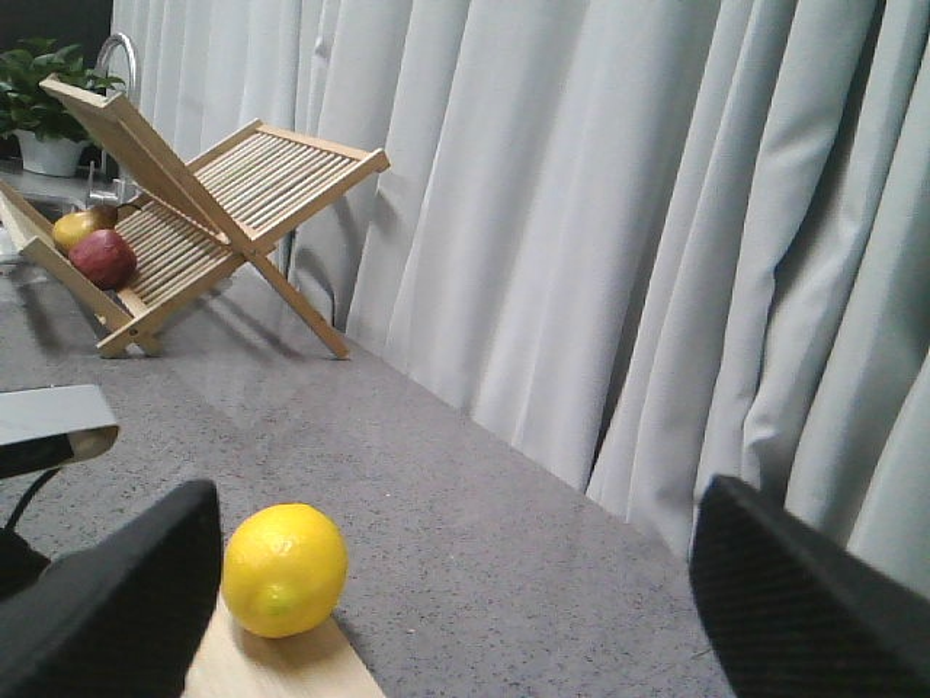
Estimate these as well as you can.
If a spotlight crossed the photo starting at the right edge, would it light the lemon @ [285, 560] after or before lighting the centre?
After.

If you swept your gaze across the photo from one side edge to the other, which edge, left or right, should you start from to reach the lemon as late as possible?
Right.

